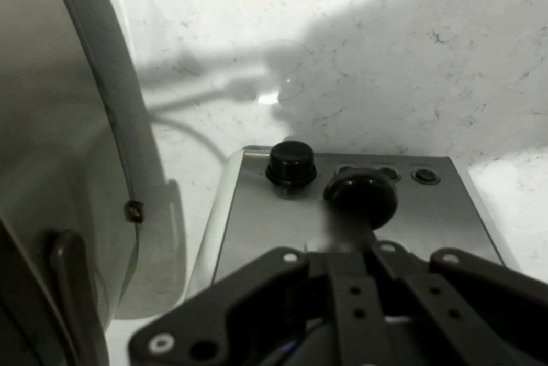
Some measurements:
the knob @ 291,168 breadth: 2.5 cm
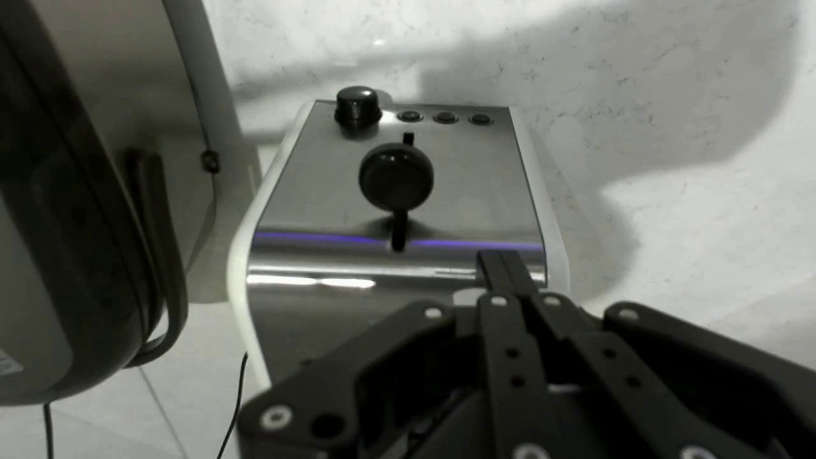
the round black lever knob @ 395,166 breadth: 3.2 cm
